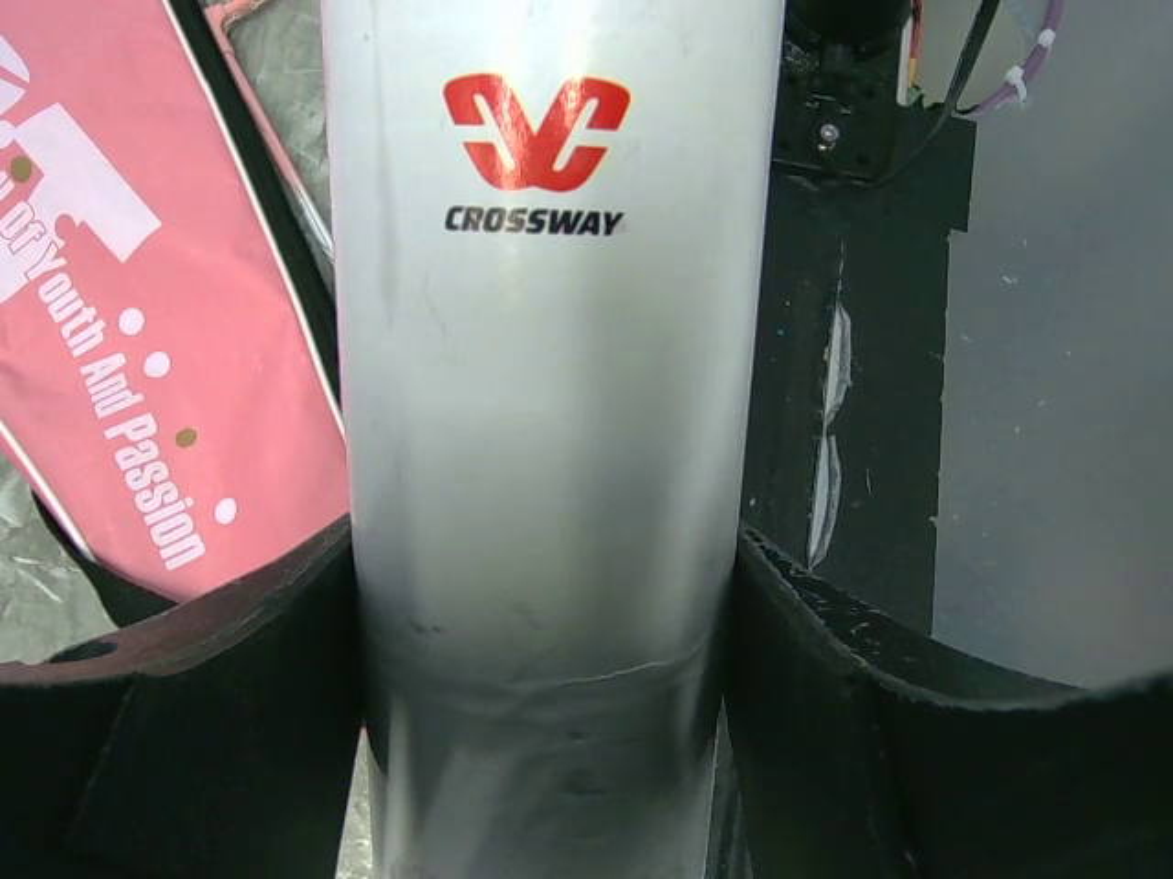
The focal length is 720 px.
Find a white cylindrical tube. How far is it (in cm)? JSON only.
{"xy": [552, 163], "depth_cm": 7.8}
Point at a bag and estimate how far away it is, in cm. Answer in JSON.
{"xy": [173, 425], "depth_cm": 29.3}
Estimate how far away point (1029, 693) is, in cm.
6.3
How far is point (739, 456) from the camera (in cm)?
10.7
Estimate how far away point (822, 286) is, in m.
0.34
